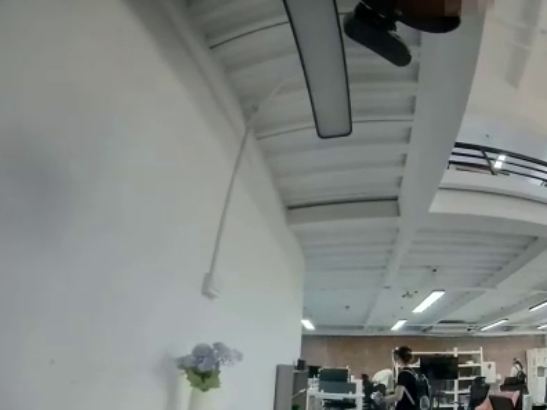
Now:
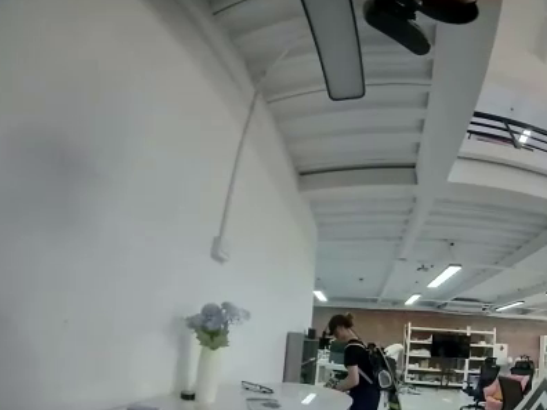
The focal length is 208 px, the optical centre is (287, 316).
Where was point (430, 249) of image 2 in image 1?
[414, 276]
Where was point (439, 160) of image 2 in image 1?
[421, 192]
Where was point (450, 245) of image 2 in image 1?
[433, 271]
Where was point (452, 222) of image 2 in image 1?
[434, 250]
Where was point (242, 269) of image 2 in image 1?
[232, 305]
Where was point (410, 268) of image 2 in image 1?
[395, 295]
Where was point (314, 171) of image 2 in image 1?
[302, 206]
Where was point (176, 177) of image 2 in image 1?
[168, 213]
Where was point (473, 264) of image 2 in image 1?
[456, 288]
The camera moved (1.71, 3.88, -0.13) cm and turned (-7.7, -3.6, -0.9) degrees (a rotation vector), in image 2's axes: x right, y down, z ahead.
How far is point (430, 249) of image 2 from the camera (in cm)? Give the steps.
In image 1: (414, 276)
Lens distortion: too large to triangulate
Depth by eye ≈ 297.9 cm
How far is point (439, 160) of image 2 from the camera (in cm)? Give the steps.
In image 1: (421, 192)
Lens distortion: too large to triangulate
Depth by eye ≈ 118.9 cm
